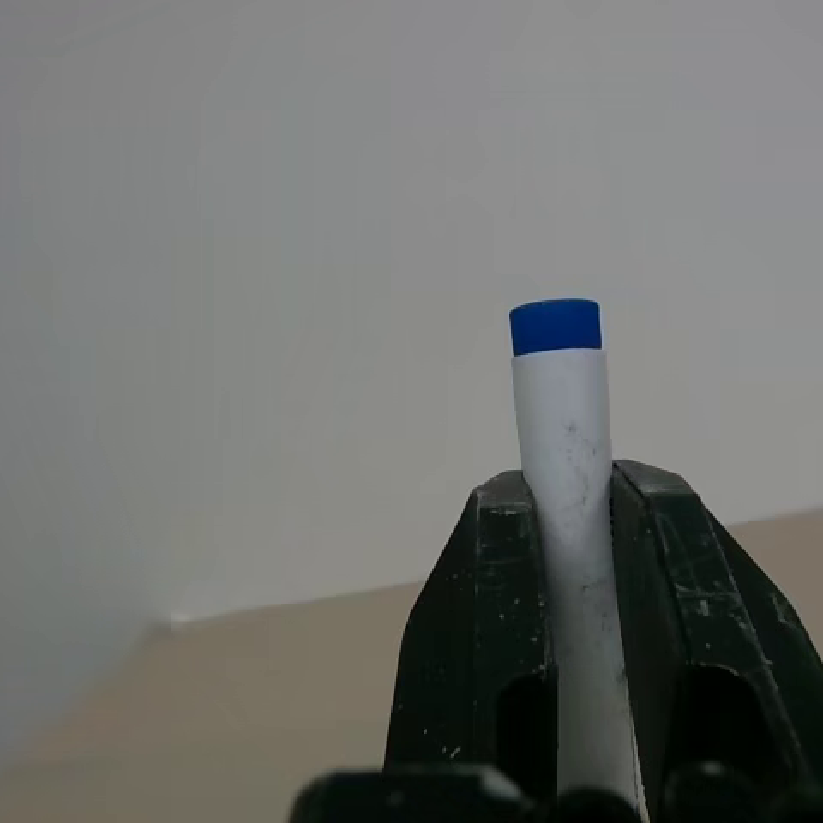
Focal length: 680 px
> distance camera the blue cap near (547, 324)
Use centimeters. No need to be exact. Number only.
9
